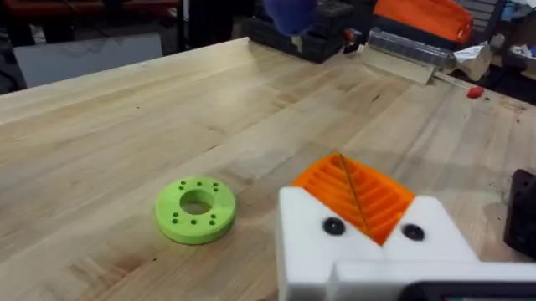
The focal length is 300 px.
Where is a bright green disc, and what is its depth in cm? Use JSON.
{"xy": [194, 226], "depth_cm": 31.7}
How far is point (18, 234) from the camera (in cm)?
30.2
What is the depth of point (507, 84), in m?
1.55
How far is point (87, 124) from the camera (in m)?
0.46
